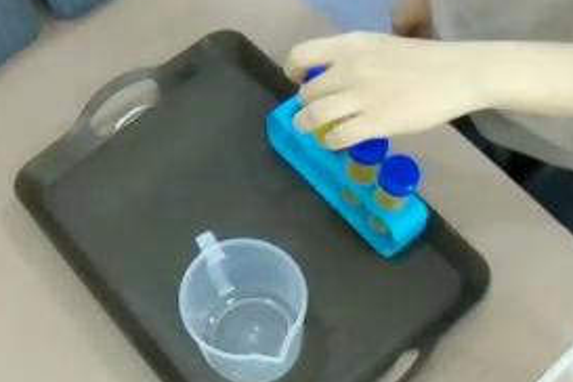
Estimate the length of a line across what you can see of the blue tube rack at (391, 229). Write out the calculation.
Real size ≈ 17.4 cm
Edge pixels: (280, 106), (413, 240)
Apparent size = √((413 - 280)² + (240 - 106)²) = 189 px
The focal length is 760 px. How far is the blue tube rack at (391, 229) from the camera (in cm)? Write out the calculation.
Depth = focal length × real size / apparent size = 760 × 17.4 / 189 = 70.0 cm
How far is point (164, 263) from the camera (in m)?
0.70
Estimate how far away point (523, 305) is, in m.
0.67
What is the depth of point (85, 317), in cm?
69.0
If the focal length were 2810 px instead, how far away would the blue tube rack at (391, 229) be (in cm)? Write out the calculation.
Depth = focal length × real size / apparent size = 2810 × 17.4 / 189 = 258.7 cm
